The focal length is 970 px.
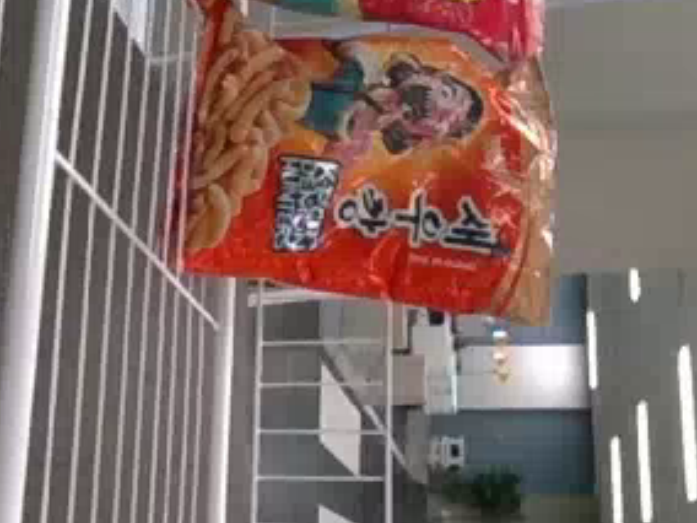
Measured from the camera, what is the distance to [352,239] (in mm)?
538

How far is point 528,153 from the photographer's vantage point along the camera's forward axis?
57.3cm

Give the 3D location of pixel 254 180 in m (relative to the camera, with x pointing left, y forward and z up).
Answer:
(0.053, 0.536, 0.044)

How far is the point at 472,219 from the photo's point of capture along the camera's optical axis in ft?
1.803

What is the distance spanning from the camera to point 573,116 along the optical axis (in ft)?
5.561

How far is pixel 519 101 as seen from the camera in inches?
22.97

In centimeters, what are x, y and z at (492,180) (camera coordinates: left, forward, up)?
(-7.9, 55.8, 4.4)

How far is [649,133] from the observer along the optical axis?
170.2 centimetres

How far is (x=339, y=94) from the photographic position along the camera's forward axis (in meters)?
0.554

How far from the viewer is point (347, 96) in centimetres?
55.5

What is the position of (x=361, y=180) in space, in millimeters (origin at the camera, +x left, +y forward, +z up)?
(-6, 545, 44)

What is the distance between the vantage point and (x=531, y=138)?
0.576 meters
